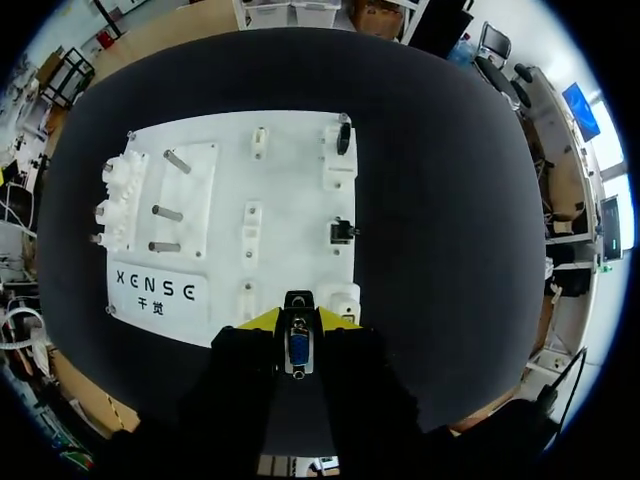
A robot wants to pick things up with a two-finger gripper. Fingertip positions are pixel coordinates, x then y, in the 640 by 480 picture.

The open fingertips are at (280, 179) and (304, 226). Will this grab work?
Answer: No

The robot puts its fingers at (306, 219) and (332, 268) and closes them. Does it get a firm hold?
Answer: No

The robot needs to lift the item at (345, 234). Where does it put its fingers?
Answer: [[316, 233], [362, 235]]

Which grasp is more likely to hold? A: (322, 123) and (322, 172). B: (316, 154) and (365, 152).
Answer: B

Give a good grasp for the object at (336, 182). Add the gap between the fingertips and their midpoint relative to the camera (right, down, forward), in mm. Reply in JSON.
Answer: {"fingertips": [[316, 143], [364, 150]], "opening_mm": 44, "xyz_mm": [29, -77, 175]}

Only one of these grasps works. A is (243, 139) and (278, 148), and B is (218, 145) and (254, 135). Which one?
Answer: A

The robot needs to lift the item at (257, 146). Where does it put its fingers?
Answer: [[244, 138], [279, 144]]

